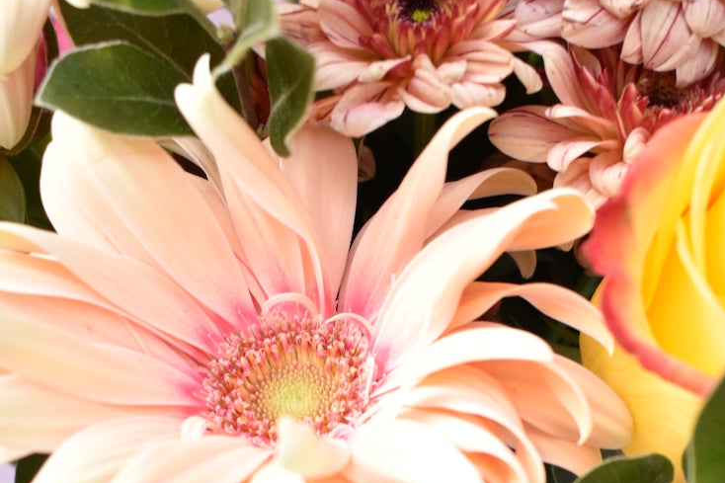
In this photo, of the pink flower center @ (289, 376) and the cream petal @ (257, 194), the one closer to the camera is the cream petal.
The vector from the pink flower center @ (289, 376) to the cream petal @ (257, 194) has a length of 6.7 centimeters.
A string stretched from the spot at (348, 70) to the spot at (110, 233) would measure 5.6 centimeters.
The distance from the camera to the spot at (59, 255) is 32.6 centimeters.
The spot at (697, 178) sits 29.7 centimeters from the camera.
Looking through the camera, the spot at (348, 70) is about 33.0 centimeters away.
As far as I can tell, the spot at (110, 233) is 33.9 centimeters from the camera.
